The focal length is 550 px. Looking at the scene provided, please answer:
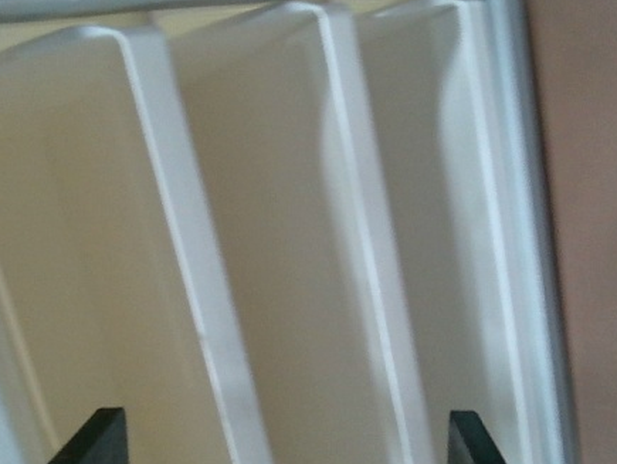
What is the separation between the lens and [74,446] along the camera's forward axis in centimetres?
13.1

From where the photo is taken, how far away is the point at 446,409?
0.30 m

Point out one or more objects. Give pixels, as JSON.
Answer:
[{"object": "stacked drawer fronts", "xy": [290, 284]}]

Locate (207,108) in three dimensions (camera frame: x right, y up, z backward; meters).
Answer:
(-0.054, 0.067, -0.298)

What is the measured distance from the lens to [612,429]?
0.24 m

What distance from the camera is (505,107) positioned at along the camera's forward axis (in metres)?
0.23

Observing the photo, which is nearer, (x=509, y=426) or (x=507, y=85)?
(x=507, y=85)

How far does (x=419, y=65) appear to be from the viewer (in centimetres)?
24.1

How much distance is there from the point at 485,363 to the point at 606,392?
2.08 inches

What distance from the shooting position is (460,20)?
0.22 m

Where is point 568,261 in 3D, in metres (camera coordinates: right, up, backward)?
(0.114, -0.013, -0.237)

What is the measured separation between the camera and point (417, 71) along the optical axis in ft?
0.80

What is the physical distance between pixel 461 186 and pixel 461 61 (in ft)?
0.18

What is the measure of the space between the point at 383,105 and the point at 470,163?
5.1 cm

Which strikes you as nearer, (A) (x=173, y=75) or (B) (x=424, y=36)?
(A) (x=173, y=75)

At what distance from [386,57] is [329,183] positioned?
7.6cm

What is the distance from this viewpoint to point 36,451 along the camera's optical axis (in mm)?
146
